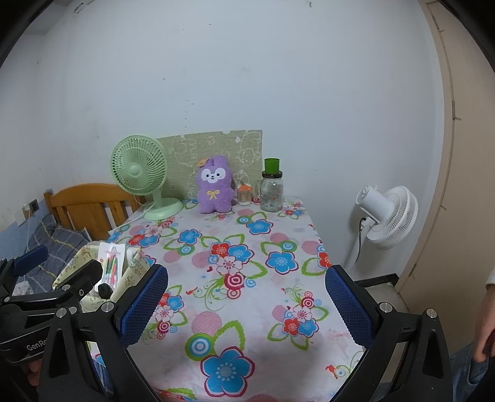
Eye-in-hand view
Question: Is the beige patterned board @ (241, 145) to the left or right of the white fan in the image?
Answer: left

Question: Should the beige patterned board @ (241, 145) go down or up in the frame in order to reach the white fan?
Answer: down

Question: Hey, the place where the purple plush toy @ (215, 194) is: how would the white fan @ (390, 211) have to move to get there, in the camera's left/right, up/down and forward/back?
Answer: left: 68.9 cm, up: 5.9 cm, forward: 7.0 cm

